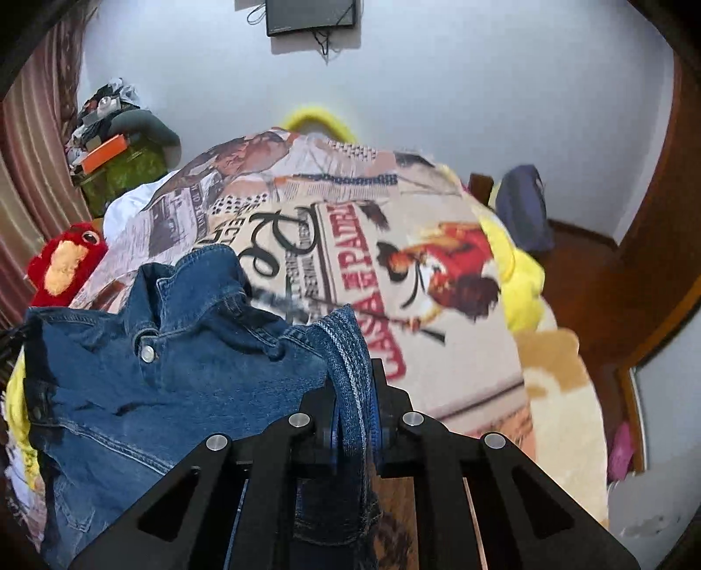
the yellow plush at <517, 272> depth estimate	322 mm
range the yellow plush at <517, 272> to the jacket at <153, 386>	445 mm
lens-to-jacket at <153, 386> distance	185 mm
point <209, 380> vs point <535, 111> nearer camera	Point <209, 380>
point <183, 100> distance to camera	995 mm
distance camera to point <399, 468>	64 mm
